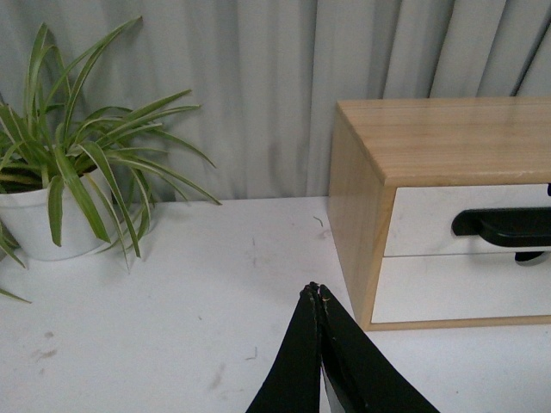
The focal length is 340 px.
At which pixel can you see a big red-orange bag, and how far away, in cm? No big red-orange bag in view, so I can't say.
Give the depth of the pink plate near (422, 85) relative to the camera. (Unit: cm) I can't tell, because I don't see any pink plate.
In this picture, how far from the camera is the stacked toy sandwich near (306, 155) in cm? I can't answer that: there isn't a stacked toy sandwich in the photo.
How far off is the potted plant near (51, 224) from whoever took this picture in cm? Approximately 36.6 cm.
